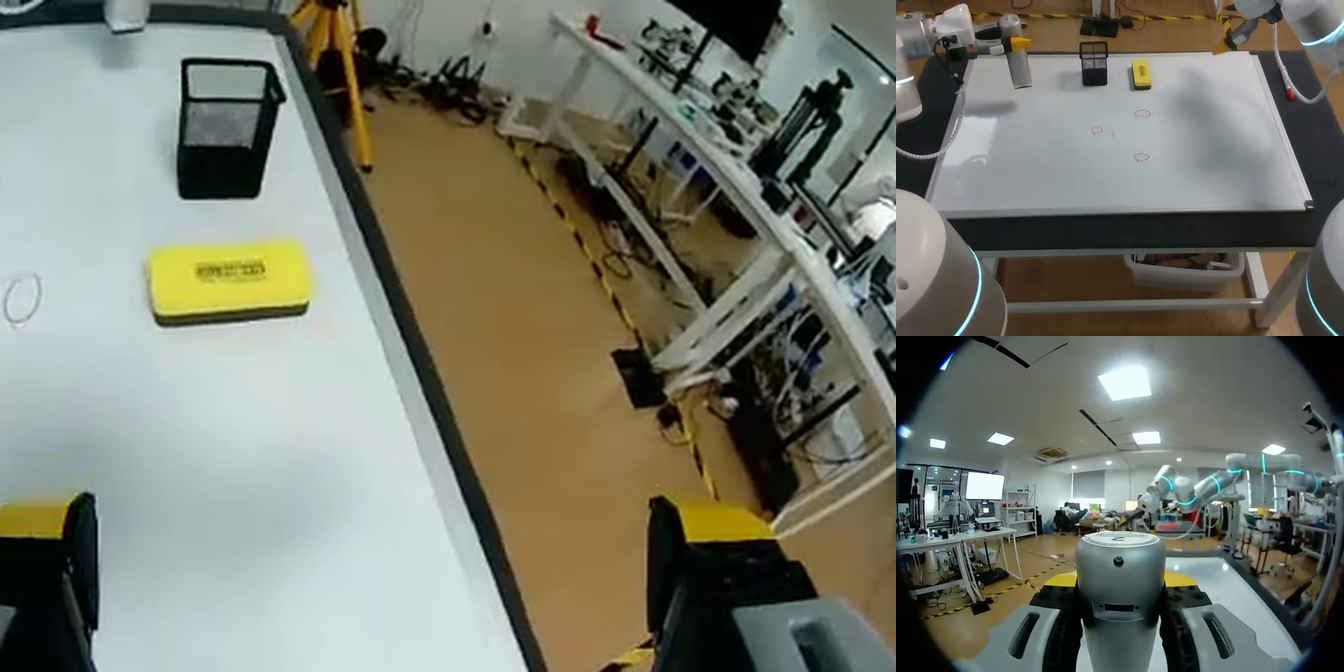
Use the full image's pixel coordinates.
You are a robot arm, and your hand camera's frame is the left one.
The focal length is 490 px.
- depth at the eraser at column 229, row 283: 0.29 m
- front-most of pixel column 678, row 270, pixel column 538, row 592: pixel column 538, row 592
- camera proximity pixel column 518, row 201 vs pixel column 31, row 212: pixel column 31, row 212
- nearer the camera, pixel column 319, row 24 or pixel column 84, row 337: pixel column 84, row 337
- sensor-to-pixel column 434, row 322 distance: 1.50 m
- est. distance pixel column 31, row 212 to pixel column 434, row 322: 1.26 m
